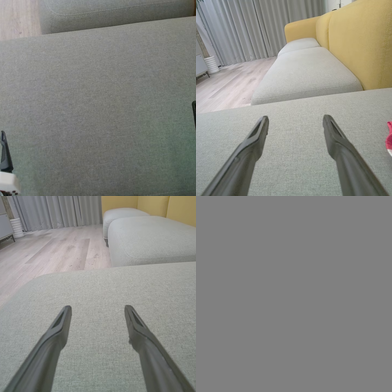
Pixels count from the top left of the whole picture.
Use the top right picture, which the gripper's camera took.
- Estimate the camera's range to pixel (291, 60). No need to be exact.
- Approximately 1.1 m.
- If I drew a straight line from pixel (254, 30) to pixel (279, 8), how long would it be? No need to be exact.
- Approximately 0.8 m.
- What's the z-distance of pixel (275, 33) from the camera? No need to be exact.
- Approximately 3.5 m.
